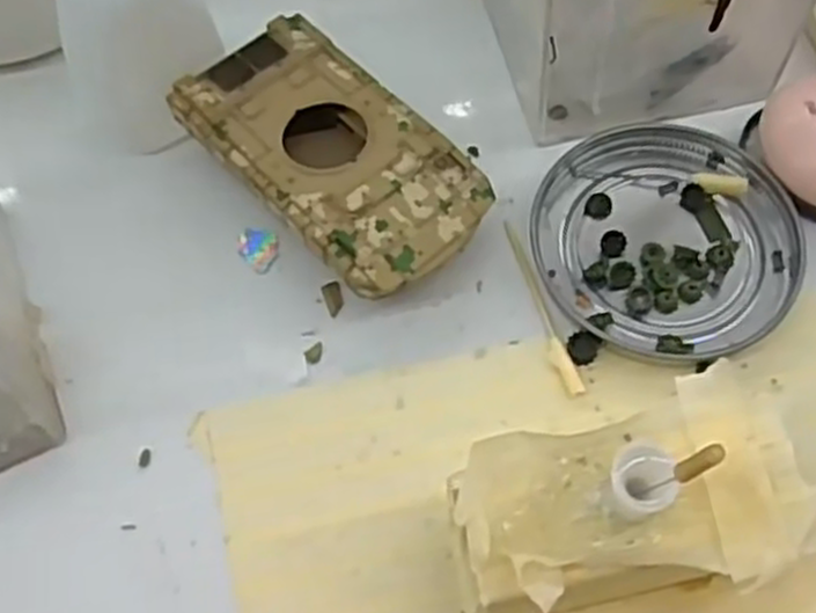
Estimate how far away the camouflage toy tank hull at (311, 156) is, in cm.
28.2
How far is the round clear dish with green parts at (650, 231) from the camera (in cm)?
28.1
